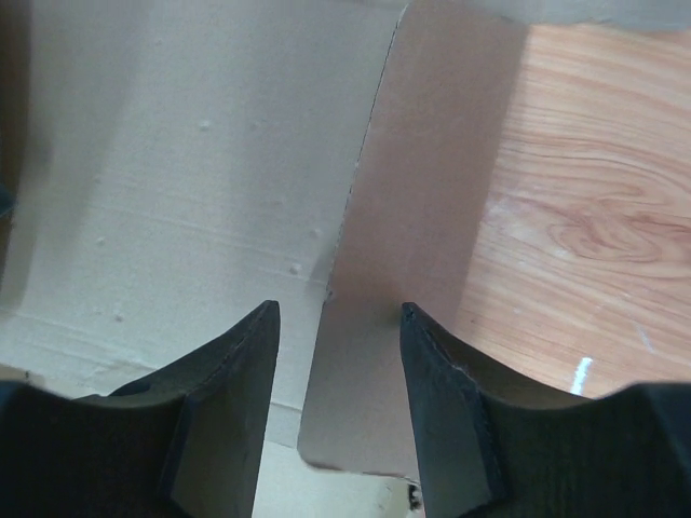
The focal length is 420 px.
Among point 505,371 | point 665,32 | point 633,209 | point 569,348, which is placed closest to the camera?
point 505,371

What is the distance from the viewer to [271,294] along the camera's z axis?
21.5 cm

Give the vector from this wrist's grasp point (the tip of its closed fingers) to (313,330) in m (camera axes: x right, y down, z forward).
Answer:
(-0.008, 0.019, 0.068)

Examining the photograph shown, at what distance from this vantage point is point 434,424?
97 mm

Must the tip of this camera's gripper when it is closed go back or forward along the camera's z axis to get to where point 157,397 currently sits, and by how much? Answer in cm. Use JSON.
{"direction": "back", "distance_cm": 8.2}

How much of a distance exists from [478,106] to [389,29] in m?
0.05

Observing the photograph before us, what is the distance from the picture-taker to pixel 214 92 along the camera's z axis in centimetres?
18.5

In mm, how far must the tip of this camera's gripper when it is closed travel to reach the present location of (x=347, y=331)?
41

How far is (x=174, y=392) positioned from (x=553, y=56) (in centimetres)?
16.8

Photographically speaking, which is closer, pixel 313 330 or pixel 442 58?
pixel 442 58

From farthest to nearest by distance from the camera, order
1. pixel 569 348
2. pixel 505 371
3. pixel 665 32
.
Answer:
pixel 569 348, pixel 665 32, pixel 505 371

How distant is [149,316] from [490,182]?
0.19m

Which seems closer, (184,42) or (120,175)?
(184,42)

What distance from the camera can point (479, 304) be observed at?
197 millimetres

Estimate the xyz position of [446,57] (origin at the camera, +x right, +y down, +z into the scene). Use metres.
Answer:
(0.040, -0.077, 0.161)

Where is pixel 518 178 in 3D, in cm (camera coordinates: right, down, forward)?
(7.3, -3.2, 17.3)

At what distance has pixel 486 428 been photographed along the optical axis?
6.2 cm

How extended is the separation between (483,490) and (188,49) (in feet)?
0.63

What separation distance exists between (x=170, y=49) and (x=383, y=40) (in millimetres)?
94

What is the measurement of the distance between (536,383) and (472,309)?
12.3 cm

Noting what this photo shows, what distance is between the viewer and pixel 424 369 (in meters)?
0.11

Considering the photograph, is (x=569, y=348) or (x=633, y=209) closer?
(x=633, y=209)

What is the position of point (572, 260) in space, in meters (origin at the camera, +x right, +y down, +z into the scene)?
(0.100, 0.002, 0.181)

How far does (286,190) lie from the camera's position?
195mm

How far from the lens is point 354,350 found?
0.19 m

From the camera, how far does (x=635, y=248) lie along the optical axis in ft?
0.57

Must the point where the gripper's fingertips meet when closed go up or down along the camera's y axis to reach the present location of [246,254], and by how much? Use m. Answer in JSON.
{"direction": "up", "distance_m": 0.021}
